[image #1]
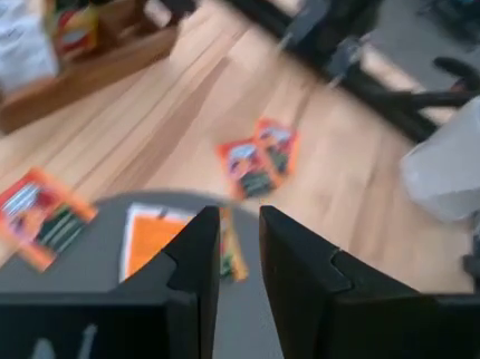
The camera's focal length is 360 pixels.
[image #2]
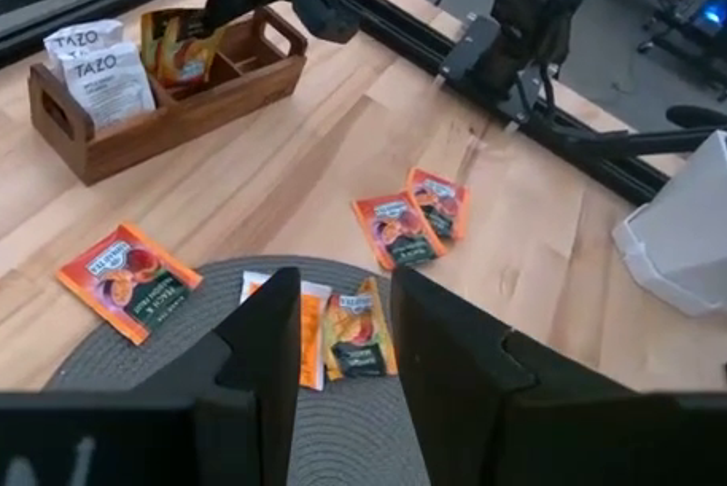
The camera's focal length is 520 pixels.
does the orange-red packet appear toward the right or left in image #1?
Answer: Left
